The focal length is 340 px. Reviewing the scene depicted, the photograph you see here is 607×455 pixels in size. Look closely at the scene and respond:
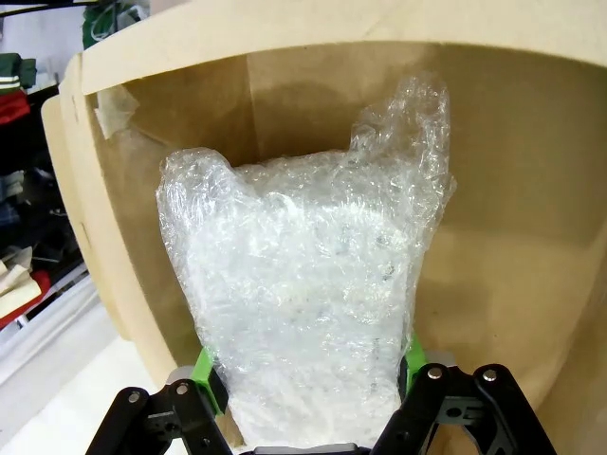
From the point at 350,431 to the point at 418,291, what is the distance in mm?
77

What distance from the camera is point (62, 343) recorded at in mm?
1120

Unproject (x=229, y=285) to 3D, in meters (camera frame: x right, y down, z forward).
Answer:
(-0.023, 0.016, 0.100)

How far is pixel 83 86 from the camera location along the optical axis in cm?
7.6

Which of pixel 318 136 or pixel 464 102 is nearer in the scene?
pixel 464 102

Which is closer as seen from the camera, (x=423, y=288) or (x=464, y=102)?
(x=464, y=102)

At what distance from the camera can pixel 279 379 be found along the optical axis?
0.115 metres

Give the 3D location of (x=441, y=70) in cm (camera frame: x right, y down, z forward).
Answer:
(5.2, -6.2, 11.5)

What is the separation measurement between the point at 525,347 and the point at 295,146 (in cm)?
16.2

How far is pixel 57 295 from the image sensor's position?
1.337 m

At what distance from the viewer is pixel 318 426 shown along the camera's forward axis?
0.126 m

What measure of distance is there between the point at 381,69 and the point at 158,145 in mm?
89

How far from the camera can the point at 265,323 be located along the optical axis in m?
0.105

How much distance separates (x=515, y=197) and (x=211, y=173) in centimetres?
11.9

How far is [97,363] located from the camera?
106.7 cm

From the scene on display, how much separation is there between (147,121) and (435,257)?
134 millimetres

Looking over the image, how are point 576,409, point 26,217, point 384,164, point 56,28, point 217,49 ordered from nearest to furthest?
point 217,49, point 384,164, point 576,409, point 26,217, point 56,28

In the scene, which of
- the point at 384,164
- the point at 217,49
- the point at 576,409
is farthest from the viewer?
the point at 576,409

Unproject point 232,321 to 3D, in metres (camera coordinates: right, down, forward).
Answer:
(-0.023, 0.028, 0.105)

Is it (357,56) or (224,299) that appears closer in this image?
(224,299)

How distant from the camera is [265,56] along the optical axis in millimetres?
138

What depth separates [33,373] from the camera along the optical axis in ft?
3.220
